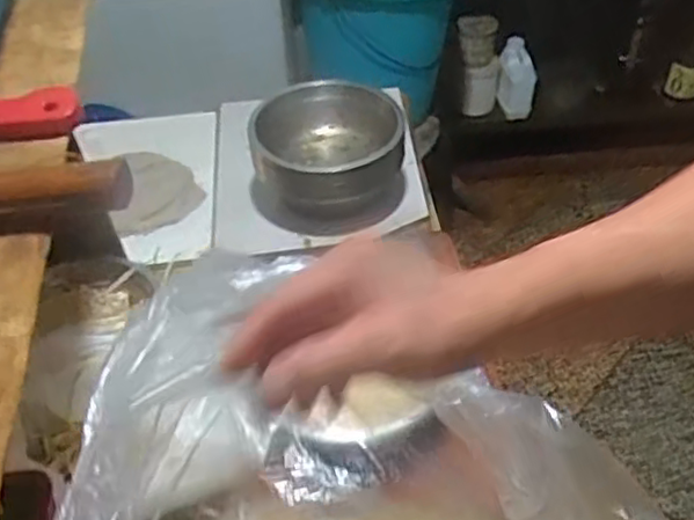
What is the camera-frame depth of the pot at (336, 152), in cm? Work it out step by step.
Edges: (250, 151), (405, 151)
Actual span across the line of sight ≈ 19.9 cm
Span in pixels = 405 - 250 = 155 px
Focal length ≈ 760 px
Depth = focal length · actual span / span in pixels = 760 · 19.9 / 155 = 97.6 cm
